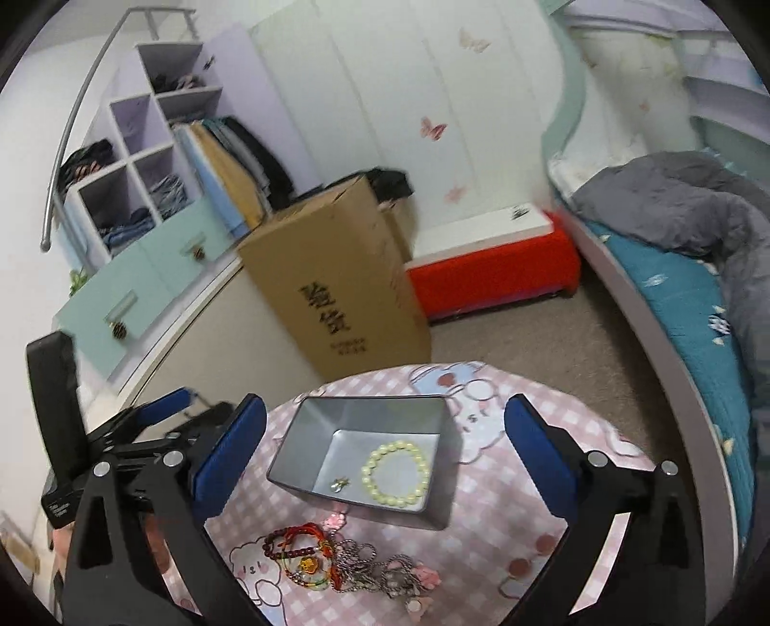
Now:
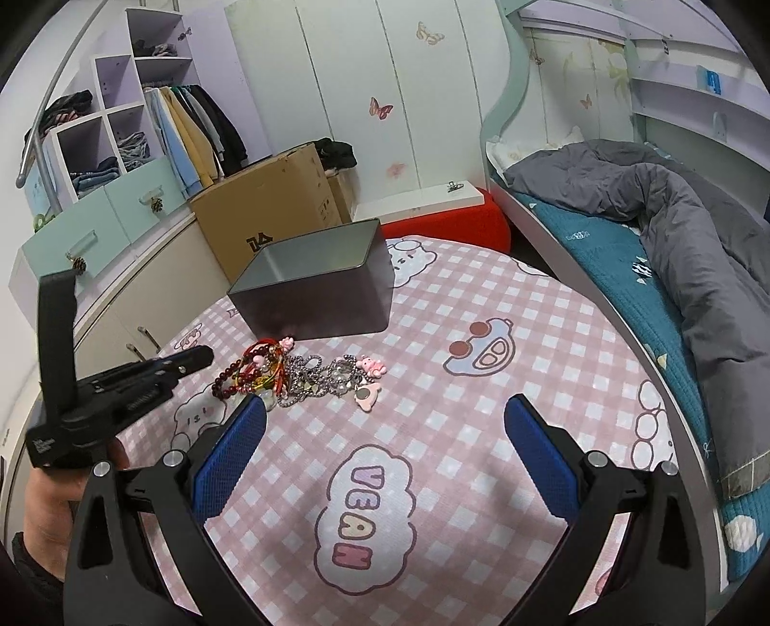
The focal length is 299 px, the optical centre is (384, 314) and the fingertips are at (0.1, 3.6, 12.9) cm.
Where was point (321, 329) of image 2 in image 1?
[377, 514]
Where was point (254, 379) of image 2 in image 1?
[304, 557]
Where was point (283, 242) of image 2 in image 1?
[338, 400]
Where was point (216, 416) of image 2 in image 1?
[271, 575]
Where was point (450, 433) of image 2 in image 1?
out of view
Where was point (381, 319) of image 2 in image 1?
[443, 516]
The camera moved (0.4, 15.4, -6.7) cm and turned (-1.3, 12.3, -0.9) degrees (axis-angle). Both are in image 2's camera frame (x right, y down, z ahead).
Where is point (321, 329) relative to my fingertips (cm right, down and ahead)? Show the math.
In image 1: (377, 514)
Lens distortion: too large to triangulate
Depth ≈ 27.0 cm
Right of the camera = (x - centre x) * depth / focal length = (321 - 384) * 27.0 / 299 = -5.7 cm
Down from the camera = (y - centre y) * depth / focal length = (329 - 314) * 27.0 / 299 = 1.4 cm
Offset = (right, down, depth) - fingertips = (-5.7, 1.4, 27.0) - (0.1, 3.6, 12.9) = (-5.8, -2.2, 14.1) cm
Is that point where the fingertips would close? no
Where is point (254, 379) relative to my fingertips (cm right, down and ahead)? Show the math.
In image 1: (304, 557)
Lens distortion: too large to triangulate
Depth ≈ 24.5 cm
Right of the camera ≈ -11.6 cm
Down from the camera ≈ 5.8 cm
Offset = (right, down, depth) - fingertips = (-11.6, 5.8, 24.5) - (0.1, 3.6, 12.9) = (-11.7, 2.2, 11.6) cm
Is that point where the fingertips would close? no
